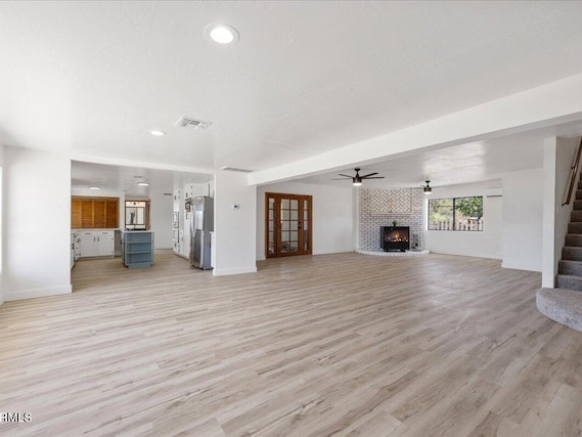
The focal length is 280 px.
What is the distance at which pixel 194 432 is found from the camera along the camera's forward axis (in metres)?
1.69

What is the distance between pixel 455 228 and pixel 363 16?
405 inches

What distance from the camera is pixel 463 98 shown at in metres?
2.64

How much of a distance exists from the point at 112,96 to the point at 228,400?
2.75m

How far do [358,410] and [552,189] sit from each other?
4754mm

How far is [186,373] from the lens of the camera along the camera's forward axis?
2337 mm

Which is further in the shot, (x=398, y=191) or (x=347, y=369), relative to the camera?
(x=398, y=191)

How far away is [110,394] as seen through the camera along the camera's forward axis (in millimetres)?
2031

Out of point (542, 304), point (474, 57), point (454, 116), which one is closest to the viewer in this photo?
point (474, 57)

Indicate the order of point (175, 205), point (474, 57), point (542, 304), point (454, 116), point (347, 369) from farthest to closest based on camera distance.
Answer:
point (175, 205) → point (542, 304) → point (454, 116) → point (347, 369) → point (474, 57)

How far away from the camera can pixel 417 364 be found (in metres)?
2.51

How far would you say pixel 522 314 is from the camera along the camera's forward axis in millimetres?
3826

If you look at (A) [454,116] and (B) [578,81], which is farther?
(A) [454,116]

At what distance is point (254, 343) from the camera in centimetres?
291

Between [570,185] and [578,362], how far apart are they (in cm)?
382

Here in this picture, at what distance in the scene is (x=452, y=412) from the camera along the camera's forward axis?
6.24 ft

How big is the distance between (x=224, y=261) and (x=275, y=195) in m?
3.49

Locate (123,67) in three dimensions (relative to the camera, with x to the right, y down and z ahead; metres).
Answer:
(-1.24, -1.12, 2.06)

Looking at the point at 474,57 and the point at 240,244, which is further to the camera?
the point at 240,244

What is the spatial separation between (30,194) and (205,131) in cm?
330

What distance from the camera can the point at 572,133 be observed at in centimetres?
417

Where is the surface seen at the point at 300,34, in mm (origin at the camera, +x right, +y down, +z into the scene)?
(53, -1117, 1720)

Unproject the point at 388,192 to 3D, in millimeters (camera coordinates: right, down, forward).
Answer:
(3746, -990, 11059)
